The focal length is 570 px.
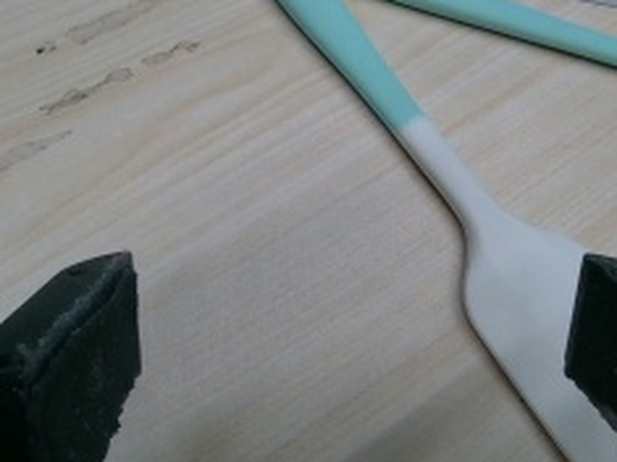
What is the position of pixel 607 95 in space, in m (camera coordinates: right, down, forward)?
(0.093, -0.042, 0.178)

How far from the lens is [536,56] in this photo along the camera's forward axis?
18.5 cm

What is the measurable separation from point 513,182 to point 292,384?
0.275 feet

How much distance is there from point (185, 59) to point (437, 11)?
8.4 cm

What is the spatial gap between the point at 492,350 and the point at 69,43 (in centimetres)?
15.6

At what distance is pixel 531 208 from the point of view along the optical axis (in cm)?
15.6

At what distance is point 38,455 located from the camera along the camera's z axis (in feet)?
0.21

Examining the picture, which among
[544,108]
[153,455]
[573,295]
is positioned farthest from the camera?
[544,108]

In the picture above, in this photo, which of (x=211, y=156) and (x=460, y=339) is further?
(x=211, y=156)

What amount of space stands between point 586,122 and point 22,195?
164 mm

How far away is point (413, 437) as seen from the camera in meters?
0.12

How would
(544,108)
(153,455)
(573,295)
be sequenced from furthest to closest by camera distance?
(544,108)
(573,295)
(153,455)

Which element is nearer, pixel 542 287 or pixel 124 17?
pixel 542 287

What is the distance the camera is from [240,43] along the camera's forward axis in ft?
0.60

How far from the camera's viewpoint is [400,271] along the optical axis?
14.5cm

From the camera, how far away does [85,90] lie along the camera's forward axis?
0.566ft

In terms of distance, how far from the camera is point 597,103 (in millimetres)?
176

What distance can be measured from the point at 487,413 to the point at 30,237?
0.12 meters

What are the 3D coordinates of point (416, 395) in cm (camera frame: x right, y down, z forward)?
(2.5, 3.8, 13.0)

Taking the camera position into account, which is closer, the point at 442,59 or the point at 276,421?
the point at 276,421

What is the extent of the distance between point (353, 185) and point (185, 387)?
0.07 meters

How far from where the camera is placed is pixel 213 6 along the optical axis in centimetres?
19.3

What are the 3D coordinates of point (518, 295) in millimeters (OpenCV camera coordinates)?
(52, 16, 142)
